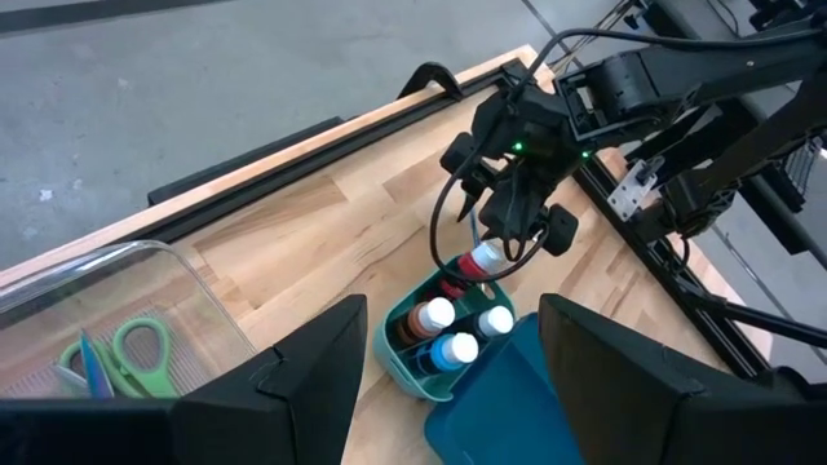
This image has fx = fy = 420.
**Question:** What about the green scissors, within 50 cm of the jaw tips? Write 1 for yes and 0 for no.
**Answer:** 1

